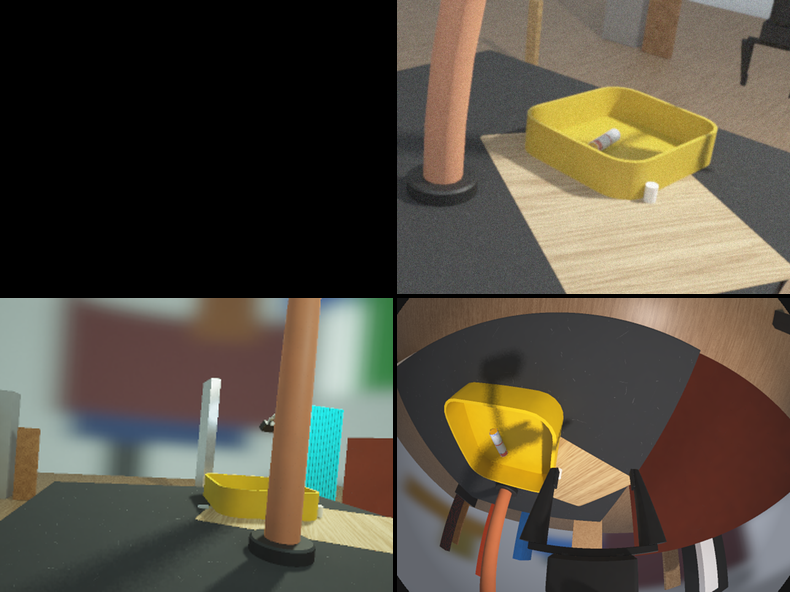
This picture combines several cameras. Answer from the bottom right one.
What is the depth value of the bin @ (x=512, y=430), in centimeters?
About 26.5 centimeters.
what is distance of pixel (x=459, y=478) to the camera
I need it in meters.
About 0.488 meters.
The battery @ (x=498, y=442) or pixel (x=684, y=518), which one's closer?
The battery @ (x=498, y=442).
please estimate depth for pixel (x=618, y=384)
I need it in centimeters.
About 20.2 centimeters.
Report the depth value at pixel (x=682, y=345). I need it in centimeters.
About 14.5 centimeters.
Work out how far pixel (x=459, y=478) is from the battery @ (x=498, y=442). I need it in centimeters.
About 52.9 centimeters.
